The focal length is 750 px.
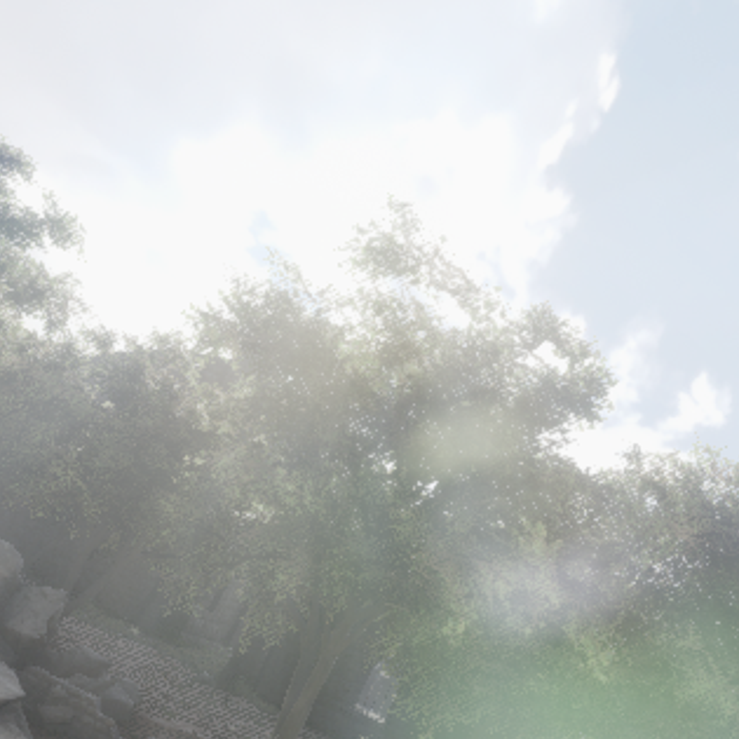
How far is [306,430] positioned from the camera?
15.9m

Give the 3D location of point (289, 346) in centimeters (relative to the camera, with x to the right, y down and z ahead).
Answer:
(-151, -32, 1650)

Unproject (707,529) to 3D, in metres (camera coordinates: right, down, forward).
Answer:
(6.40, 3.01, 13.06)

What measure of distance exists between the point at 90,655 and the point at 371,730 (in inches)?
534

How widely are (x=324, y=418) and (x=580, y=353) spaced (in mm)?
5322

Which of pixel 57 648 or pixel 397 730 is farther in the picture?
pixel 397 730

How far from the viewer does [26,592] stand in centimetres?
1867

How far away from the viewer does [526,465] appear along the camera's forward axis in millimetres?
13920

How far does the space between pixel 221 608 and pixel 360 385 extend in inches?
1175

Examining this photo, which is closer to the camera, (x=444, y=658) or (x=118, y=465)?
(x=444, y=658)

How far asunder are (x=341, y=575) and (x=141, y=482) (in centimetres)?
812

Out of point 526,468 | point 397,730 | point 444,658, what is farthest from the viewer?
point 397,730

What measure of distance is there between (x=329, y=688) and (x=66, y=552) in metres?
13.7

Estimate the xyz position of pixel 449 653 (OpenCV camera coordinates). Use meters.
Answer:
(2.07, 7.43, 18.53)

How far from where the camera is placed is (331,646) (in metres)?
15.5

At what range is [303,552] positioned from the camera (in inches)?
611

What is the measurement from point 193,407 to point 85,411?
9.58ft

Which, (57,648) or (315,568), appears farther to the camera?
(57,648)

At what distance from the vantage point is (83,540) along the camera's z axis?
21.3m

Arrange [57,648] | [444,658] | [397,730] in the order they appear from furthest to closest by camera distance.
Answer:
[397,730] → [57,648] → [444,658]

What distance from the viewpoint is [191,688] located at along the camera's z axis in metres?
23.6

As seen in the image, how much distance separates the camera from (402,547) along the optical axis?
47.9ft

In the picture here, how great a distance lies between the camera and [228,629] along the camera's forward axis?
46.2m
